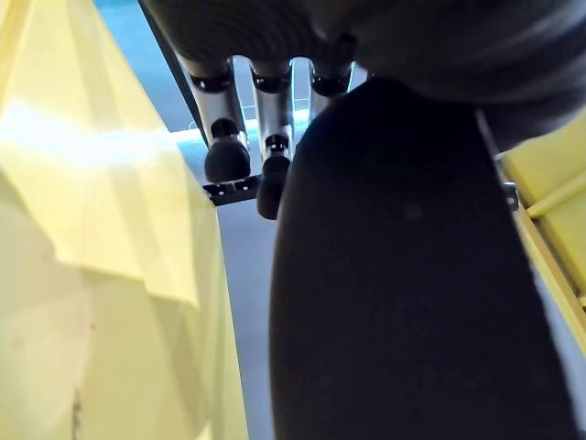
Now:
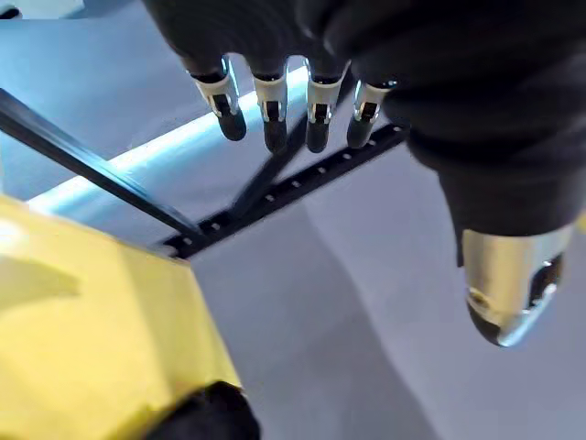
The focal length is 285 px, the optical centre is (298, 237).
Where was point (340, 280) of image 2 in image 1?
hidden
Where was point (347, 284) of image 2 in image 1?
hidden
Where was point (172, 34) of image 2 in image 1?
on the gripper
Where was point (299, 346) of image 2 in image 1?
hidden
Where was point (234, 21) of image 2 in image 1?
on the gripper
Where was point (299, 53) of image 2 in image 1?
on the gripper
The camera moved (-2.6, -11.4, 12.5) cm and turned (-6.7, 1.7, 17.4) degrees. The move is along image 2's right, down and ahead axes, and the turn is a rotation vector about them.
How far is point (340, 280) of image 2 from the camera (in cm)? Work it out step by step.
Match in image 1: hidden, so can't triangulate
Estimated depth ~ 73.4 cm
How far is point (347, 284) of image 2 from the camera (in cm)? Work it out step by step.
Match in image 1: hidden, so can't triangulate
Estimated depth ~ 73.0 cm
